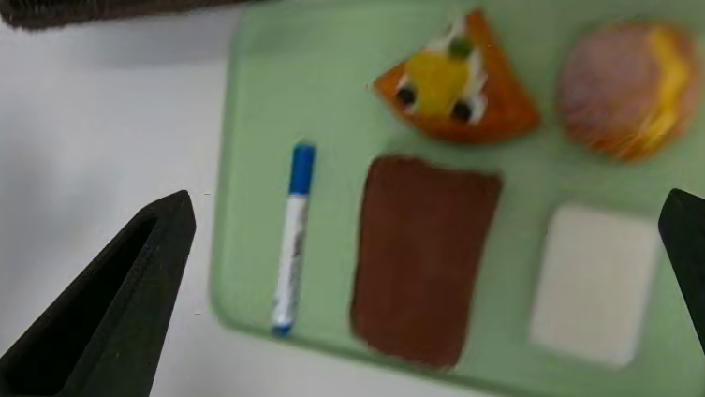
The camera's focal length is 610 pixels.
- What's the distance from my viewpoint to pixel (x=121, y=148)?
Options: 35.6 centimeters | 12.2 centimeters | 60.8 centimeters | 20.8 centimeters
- 60.8 centimeters
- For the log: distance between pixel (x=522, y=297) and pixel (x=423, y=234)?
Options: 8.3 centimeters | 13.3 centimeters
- 8.3 centimeters
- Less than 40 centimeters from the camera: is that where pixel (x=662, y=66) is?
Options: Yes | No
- Yes
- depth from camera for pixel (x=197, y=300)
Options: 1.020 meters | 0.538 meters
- 0.538 meters
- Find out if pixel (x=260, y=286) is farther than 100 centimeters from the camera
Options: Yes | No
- No
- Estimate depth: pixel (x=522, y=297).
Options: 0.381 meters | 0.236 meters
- 0.381 meters
